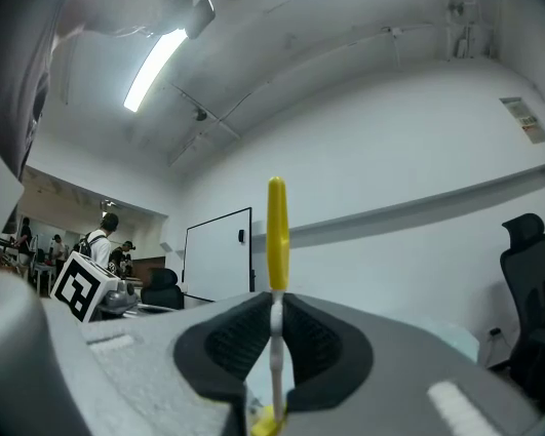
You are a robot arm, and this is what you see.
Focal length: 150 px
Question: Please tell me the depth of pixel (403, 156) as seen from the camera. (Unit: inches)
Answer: The depth is 40.5 in.

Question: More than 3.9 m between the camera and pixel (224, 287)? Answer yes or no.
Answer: no

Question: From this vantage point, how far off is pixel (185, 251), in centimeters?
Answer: Looks like 218.3 cm.

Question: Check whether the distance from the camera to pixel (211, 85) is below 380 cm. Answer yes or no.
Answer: yes

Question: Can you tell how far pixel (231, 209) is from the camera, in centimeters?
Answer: I'd estimate 206.3 cm.

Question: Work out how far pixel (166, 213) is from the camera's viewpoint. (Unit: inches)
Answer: Maybe 114.7 in.

